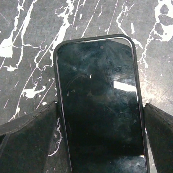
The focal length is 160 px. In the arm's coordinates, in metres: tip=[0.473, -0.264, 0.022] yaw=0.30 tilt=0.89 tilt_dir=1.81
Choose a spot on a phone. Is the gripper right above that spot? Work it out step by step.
Phone: pixel (100, 90)
Where the gripper would land: (99, 106)
Offset right in the picture ≈ 0.000 m
Offset up in the picture ≈ 0.016 m
Picture right, in the arm's axes = (cos(yaw), sin(yaw)) = (cos(0.30), sin(0.30)) = (0.955, 0.296)
Picture up, in the arm's axes = (-sin(yaw), cos(yaw)) = (-0.296, 0.955)
Move = offset right × picture right + offset up × picture up = 0.000 × (0.955, 0.296) + 0.016 × (-0.296, 0.955) = (-0.005, 0.015) m
Goal = tip + move = (0.473, -0.264) + (-0.005, 0.015) = (0.468, -0.249) m
Distance to move = √((-0.005)² + 0.015²) = 0.016 m
Lined up (within 0.02 m)? 0.016 < 0.02, so yes
